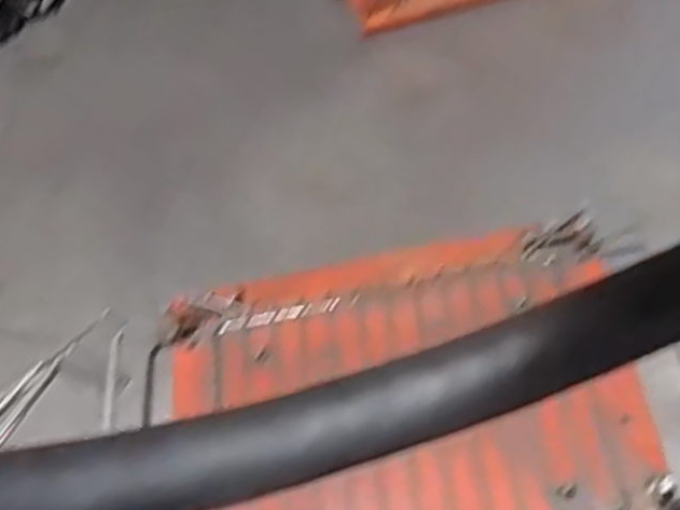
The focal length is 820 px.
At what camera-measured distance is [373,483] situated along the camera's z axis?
0.52m

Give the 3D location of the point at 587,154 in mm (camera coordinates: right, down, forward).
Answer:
(197, -80, 632)

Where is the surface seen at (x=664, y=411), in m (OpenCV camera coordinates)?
(0.203, 0.098, 0.496)

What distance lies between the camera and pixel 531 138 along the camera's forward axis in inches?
25.60

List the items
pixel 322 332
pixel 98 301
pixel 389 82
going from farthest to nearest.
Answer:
pixel 389 82 → pixel 98 301 → pixel 322 332

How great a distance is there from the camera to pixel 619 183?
611 mm

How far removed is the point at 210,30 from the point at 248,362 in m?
0.34

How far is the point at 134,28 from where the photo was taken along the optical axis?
0.82m

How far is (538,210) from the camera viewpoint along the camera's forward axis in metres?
0.61

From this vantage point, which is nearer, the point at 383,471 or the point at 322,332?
the point at 383,471

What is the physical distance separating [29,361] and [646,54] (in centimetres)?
53.5

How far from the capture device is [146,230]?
0.66 metres

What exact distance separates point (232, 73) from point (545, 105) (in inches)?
10.82

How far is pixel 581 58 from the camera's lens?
678 mm

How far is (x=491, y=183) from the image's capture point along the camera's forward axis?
2.095 ft

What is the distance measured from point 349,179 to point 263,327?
14.4cm

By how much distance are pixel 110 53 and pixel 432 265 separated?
0.41m

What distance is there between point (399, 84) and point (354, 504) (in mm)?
355

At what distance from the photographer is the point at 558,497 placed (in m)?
0.48

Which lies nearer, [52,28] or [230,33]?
[230,33]

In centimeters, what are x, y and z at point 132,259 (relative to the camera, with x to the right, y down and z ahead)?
(-15.4, 0.3, 65.5)

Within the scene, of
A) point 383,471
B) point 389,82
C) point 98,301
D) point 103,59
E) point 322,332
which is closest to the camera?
point 383,471

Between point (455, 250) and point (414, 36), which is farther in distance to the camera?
point (414, 36)
